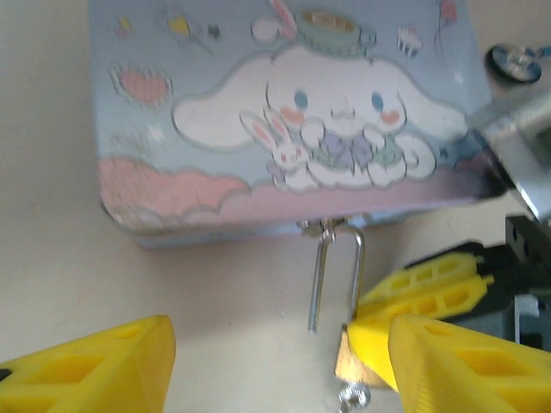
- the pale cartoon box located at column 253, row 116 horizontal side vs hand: Left.
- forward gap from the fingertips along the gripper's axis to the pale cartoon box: 55 millimeters.
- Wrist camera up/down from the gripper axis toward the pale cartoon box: Up.
